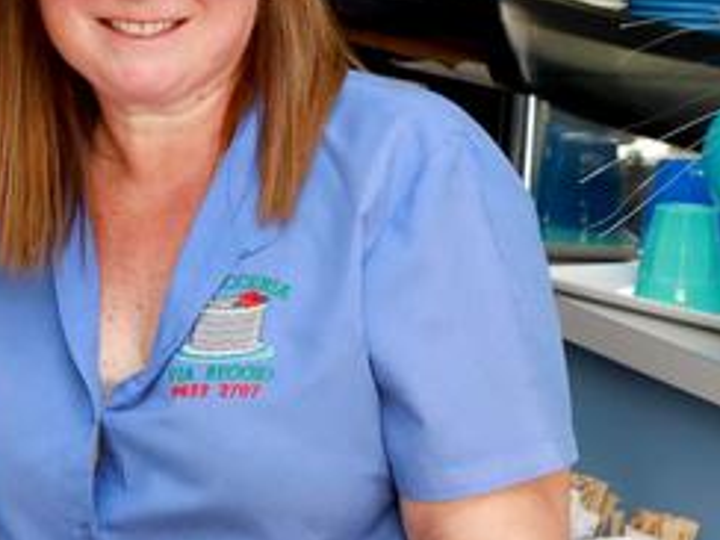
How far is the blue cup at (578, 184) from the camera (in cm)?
353.9
